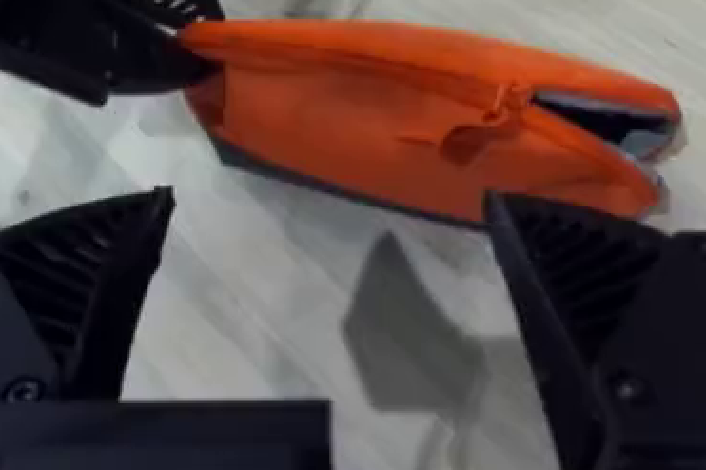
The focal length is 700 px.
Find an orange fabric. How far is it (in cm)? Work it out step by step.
Position in the image: (383, 107)
Opposite edges: (224, 72), (634, 165)
Apparent size = √((634 - 224)² + (165 - 72)²) = 420 px
Real size ≈ 18.1 cm
Distance = focal length · real size / apparent size = 700 · 18.1 / 420 = 30.2 cm
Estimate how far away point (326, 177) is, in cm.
33.6
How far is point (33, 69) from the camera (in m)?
0.29
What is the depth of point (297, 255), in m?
0.38
